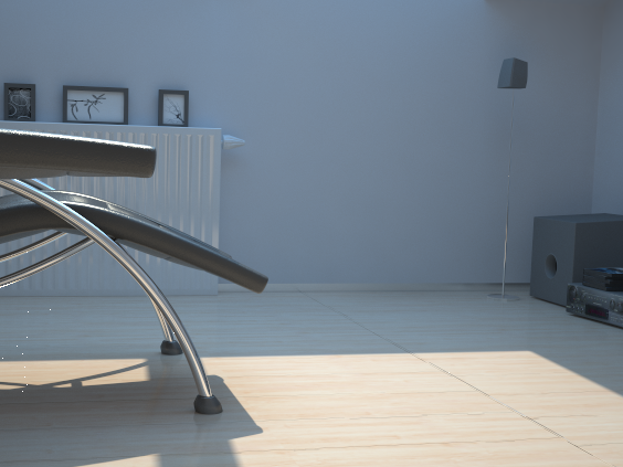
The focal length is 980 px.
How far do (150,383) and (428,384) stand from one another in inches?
32.9

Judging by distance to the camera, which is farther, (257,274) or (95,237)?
(257,274)

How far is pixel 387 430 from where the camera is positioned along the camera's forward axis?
2465 mm

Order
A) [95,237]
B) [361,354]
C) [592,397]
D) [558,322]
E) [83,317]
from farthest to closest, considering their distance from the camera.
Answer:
1. [558,322]
2. [83,317]
3. [361,354]
4. [592,397]
5. [95,237]

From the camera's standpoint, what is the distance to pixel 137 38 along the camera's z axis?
4608 millimetres

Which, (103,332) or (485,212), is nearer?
(103,332)

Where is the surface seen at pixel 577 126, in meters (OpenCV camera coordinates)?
(1.40, -0.57, 5.25)

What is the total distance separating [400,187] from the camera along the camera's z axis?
502 centimetres

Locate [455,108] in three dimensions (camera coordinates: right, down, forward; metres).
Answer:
(0.74, -0.64, 5.06)

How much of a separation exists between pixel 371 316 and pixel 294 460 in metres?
2.07

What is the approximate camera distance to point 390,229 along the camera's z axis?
5.02m

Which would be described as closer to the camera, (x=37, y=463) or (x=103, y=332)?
(x=37, y=463)

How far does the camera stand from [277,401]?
107 inches

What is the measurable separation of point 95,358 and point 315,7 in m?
2.35

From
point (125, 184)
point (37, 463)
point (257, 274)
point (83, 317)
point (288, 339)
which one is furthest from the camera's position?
point (125, 184)

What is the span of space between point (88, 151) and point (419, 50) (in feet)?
11.9

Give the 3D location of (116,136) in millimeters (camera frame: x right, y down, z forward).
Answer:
(-899, -448, 4494)

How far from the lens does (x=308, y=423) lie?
2.50 metres

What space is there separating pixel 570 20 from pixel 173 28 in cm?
208

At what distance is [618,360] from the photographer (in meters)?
3.46

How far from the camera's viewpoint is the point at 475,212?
514cm

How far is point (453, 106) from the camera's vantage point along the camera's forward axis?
5.06 metres

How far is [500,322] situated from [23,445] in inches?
96.2
